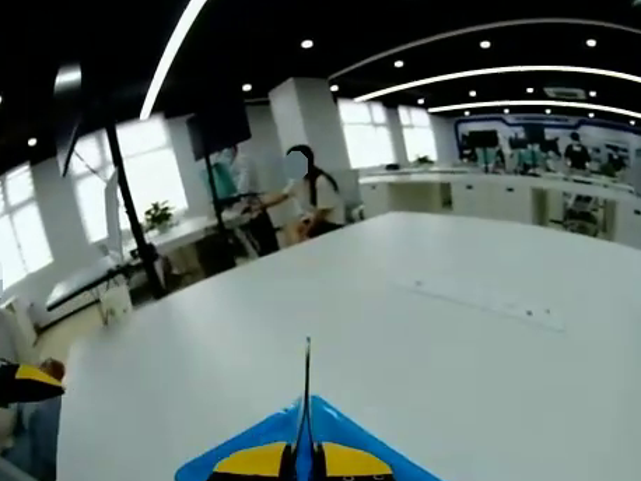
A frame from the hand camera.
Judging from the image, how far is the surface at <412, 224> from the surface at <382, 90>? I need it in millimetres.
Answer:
About 5033 mm.
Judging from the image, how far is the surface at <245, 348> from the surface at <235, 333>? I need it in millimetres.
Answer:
Straight line: 53 mm.
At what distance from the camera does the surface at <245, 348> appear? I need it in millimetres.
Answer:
373 mm or so.
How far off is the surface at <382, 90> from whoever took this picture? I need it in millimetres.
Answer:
4993 mm or so.
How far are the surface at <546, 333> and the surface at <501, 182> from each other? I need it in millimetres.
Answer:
Somewhere around 2364 mm.
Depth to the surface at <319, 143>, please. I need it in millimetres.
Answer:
4037 mm.
